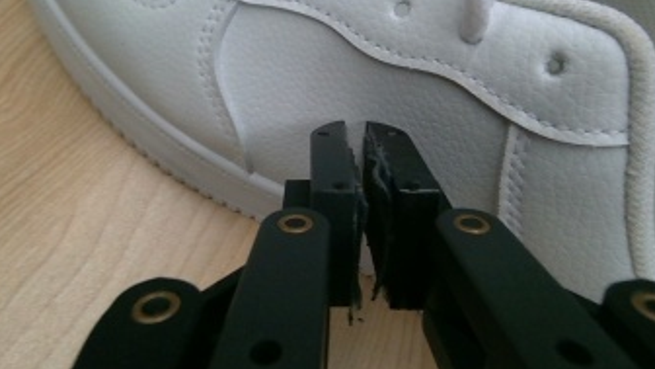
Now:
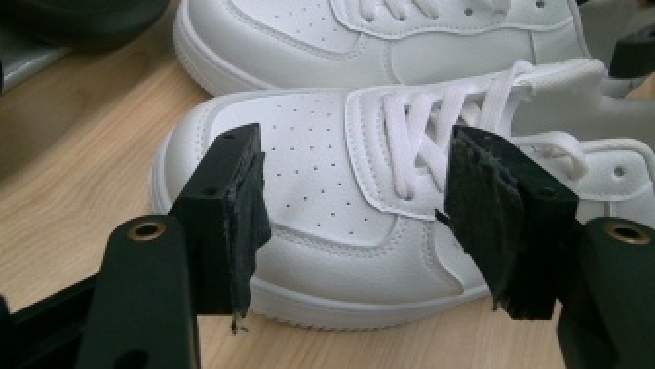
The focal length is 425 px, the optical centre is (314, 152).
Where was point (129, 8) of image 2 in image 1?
out of view
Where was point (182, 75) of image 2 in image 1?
out of view
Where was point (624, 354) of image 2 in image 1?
on the gripper
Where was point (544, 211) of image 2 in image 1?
on the gripper
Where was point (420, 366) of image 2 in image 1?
hidden
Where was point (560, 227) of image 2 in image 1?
on the gripper
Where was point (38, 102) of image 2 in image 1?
out of view
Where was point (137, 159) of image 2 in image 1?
hidden
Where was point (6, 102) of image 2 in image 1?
out of view
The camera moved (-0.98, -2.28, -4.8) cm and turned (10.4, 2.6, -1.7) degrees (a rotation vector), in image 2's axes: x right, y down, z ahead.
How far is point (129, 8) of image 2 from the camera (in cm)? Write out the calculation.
In image 1: out of view, so can't triangulate
Estimated depth ≈ 21.0 cm
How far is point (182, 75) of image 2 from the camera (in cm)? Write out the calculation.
In image 1: out of view, so can't triangulate
Estimated depth ≈ 24.3 cm
